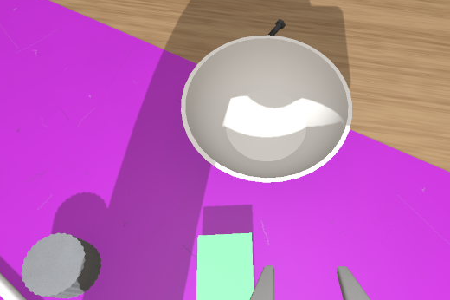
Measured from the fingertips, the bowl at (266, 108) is 17.8 cm away.
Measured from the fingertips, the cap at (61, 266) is 16.2 cm away.
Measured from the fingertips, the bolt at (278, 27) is 24.6 cm away.
